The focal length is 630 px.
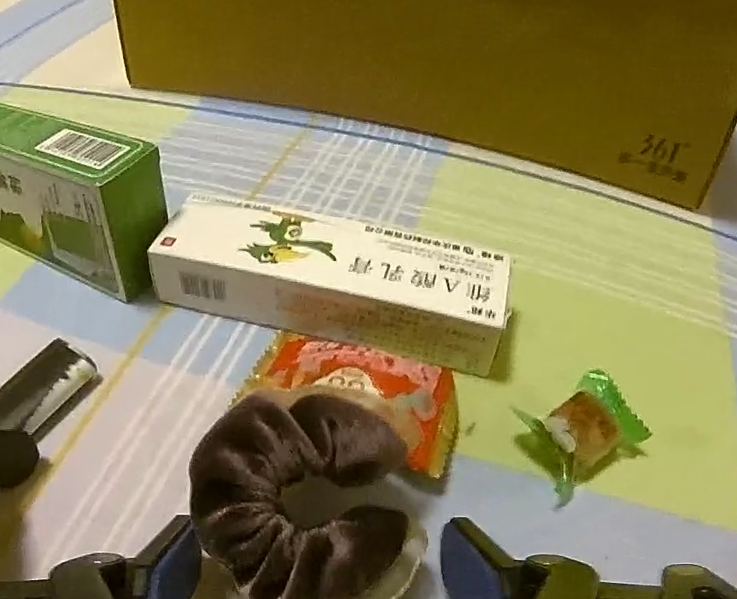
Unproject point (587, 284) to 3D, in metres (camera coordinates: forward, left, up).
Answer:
(0.264, -0.094, 0.008)

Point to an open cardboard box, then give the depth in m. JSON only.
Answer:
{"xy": [431, 25], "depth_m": 0.289}

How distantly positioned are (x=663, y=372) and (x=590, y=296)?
0.045 meters

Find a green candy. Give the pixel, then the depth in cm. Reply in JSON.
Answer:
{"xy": [581, 430], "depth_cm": 19.2}

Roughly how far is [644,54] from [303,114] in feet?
0.604

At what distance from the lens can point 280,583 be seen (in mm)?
118

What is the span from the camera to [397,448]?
13.8 centimetres

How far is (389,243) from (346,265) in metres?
0.020

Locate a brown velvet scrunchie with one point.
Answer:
[300,499]

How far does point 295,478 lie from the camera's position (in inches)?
5.13

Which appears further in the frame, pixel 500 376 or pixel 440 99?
pixel 440 99

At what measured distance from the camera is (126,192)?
212 millimetres

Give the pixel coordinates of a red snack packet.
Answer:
(390,384)

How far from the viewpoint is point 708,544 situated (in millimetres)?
179

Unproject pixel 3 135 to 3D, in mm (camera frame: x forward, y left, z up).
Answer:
(222, 144, 70)

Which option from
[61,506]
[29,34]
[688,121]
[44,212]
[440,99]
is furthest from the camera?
[29,34]

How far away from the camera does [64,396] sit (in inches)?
7.72

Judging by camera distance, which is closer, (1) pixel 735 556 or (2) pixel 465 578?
(2) pixel 465 578

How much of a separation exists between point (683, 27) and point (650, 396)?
166mm

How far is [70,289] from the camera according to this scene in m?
0.240

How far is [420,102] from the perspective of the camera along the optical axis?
1.061ft
